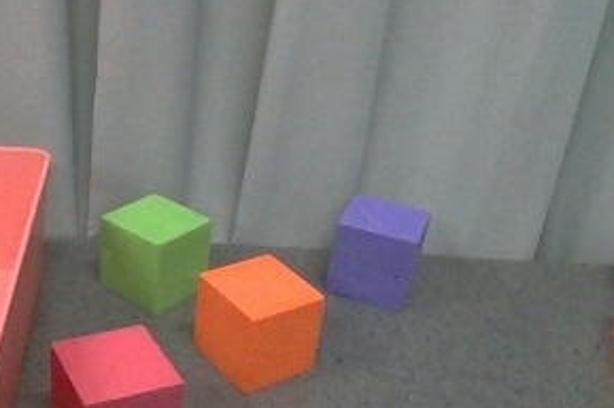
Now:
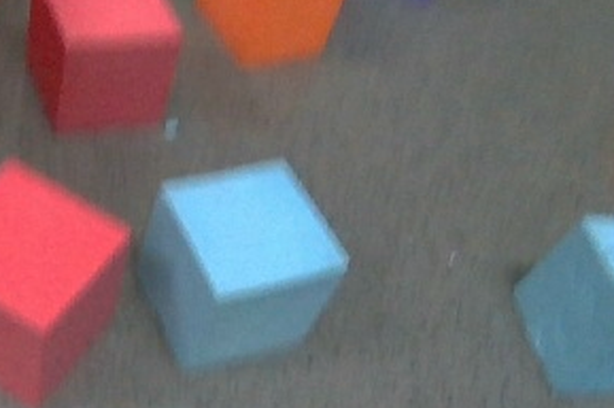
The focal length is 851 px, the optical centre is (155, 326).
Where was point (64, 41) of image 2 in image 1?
[83, 405]
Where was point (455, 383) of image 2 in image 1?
out of view
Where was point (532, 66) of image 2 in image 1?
[506, 350]
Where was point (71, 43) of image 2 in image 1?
[89, 406]
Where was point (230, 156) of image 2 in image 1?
out of view
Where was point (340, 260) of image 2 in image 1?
out of view
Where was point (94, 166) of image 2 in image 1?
out of view
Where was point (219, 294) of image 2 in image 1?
out of view
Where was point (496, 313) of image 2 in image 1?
out of view
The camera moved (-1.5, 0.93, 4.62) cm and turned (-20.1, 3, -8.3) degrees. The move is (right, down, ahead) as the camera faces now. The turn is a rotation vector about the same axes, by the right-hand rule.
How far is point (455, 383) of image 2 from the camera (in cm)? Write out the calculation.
In image 1: out of view, so can't triangulate
Estimated depth ≈ 39.3 cm
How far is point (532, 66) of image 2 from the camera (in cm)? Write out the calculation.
In image 1: (506, 350)
Lens distortion: small
Corrected for the turn = (506, 350) rotated by (20.1, -3, 8.3) degrees = (483, 95)
Shift in x = 483 - 532 = -49 px
Pixels from centre = 483 - 155 = 328 px
Depth = (focal length × move right - pixels from centre × move ahead) / shift = (851 × (-1.5) - 328 × 4.62) / (-49) = (-1276.5 - 1515.36) / (-49) = -2791.86 / (-49) = 57.0 cm
